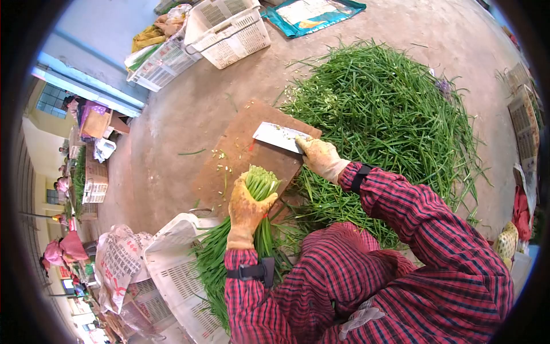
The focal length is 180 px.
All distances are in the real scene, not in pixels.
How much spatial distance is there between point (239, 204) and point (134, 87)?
62.28 inches

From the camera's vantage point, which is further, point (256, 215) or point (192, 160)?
point (192, 160)

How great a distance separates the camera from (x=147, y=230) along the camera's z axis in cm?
103.0

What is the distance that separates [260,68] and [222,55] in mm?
286

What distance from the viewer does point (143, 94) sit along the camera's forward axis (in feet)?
3.894

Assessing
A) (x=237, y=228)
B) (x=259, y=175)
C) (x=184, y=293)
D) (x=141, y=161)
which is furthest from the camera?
(x=141, y=161)

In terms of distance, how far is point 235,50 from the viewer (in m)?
0.913

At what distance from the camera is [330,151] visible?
439mm

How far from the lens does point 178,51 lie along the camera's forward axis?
0.970 metres

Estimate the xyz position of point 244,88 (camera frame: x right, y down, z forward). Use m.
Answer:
(-0.219, -0.478, 0.939)

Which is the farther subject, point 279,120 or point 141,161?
point 141,161

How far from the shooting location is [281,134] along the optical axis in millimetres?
545

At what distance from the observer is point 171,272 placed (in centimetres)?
66.8

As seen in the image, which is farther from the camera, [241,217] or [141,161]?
[141,161]

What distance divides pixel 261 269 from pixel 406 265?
1.175 ft

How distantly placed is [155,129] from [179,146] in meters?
0.447

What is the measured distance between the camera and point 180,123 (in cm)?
106.8

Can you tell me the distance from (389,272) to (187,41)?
129.6 centimetres

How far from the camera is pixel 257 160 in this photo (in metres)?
0.571

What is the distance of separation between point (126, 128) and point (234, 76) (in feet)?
5.214

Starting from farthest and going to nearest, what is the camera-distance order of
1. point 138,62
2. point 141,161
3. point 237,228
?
point 141,161, point 138,62, point 237,228

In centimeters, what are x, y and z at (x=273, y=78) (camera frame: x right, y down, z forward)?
(-4.6, -51.5, 90.3)

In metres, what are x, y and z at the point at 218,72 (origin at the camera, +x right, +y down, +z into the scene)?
(-0.440, -0.679, 1.036)
